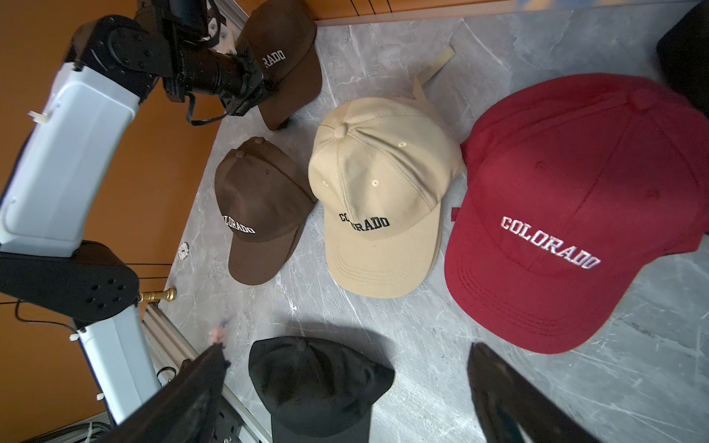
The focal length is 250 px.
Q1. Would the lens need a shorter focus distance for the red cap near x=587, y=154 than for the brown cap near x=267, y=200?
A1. yes

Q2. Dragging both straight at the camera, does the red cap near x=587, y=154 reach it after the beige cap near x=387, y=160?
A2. no

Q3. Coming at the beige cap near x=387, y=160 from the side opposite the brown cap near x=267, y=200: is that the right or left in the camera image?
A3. right

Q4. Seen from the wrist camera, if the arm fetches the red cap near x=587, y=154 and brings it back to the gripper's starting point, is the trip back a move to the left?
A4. yes

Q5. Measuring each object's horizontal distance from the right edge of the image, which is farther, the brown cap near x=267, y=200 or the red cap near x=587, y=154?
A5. the brown cap

